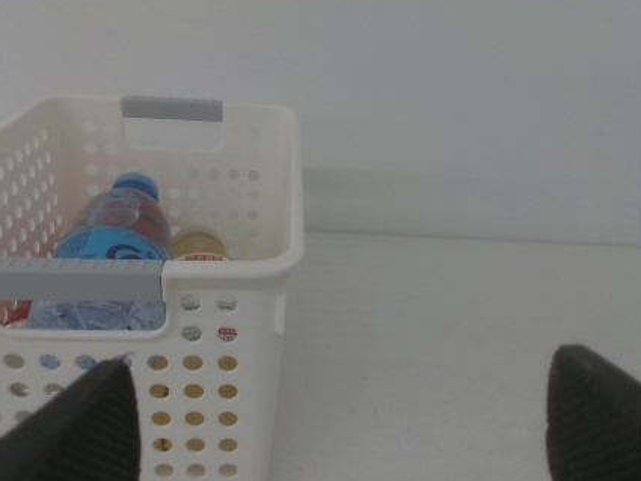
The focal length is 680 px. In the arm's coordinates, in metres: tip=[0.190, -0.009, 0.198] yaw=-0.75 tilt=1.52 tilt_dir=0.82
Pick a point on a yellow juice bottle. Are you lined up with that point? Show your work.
Yellow juice bottle: pixel (199, 245)
Going straight down, the gripper lands: below the image
Gap right in the image ≈ -0.081 m
Gap up in the image ≈ 0.340 m
Image right, in the arm's axes = (cos(yaw), sin(yaw)) = (cos(-0.75), sin(-0.75)) = (0.732, -0.682)
Image up, in the arm's axes = (-sin(yaw), cos(yaw)) = (0.682, 0.732)
Move = gap right * image right + gap up * image up = -0.081 * (0.732, -0.682) + 0.340 * (0.682, 0.732) = (0.173, 0.304) m
Target = tip + move = (0.190, -0.009) + (0.173, 0.304) = (0.363, 0.295) m
Distance to move = sqrt(0.173^2 + 0.304^2) = 0.350 m
Lined up (within 0.02 m)? 0.350 >= 0.02, so no
